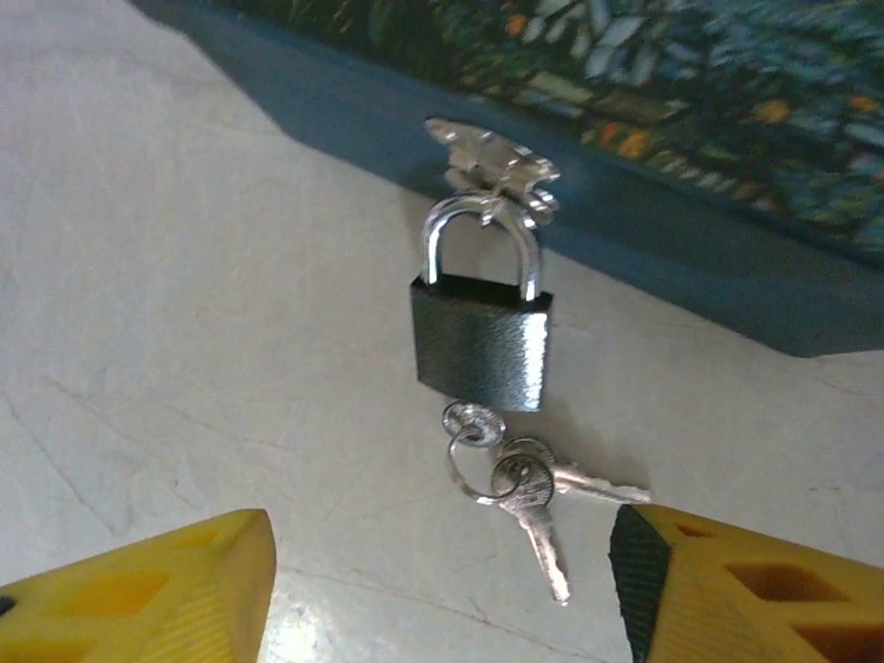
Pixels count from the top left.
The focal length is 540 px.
Query: A time-of-flight sensor at the camera times light round trips. Which gives the shorter round trip: the hasp located at (493, 165) or the key located at (473, 424)?
Result: The hasp.
Query: Suppose a depth sensor's output is colored so far things are bright and near things are dark. Which of the key located at (473, 424) or the hasp located at (493, 165) shows up darker?
Result: The hasp.
